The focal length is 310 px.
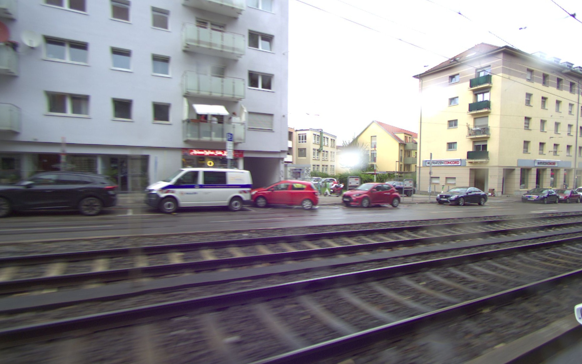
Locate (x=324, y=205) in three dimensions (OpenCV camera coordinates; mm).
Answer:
(2050, 1355, 18686)

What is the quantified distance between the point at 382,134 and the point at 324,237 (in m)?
55.5

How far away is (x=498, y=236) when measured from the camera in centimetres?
886

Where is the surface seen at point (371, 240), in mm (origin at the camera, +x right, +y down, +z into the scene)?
(2250, 1558, 8541)

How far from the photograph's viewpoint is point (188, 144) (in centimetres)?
1956

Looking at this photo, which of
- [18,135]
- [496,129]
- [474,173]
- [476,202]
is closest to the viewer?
[18,135]

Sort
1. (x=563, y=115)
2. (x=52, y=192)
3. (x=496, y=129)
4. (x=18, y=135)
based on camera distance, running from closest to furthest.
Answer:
(x=52, y=192) → (x=18, y=135) → (x=496, y=129) → (x=563, y=115)

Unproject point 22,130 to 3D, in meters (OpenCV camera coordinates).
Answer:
(-13.67, -2.52, 15.70)

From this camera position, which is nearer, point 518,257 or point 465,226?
point 518,257

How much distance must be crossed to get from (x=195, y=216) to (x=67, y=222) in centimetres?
475

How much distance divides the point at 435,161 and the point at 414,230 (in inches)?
1376

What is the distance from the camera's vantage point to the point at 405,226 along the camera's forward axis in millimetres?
10088

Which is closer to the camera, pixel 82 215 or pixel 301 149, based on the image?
pixel 82 215

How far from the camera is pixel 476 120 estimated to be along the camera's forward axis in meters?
36.9

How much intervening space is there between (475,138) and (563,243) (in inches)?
1286

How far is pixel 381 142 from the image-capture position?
60.3 metres

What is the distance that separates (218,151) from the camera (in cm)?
2058

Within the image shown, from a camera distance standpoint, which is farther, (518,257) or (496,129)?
(496,129)

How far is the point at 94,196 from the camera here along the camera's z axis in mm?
12080

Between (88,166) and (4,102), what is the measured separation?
15.3 feet

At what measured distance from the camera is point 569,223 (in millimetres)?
12834

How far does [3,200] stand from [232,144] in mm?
9560

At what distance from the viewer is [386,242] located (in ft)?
24.8
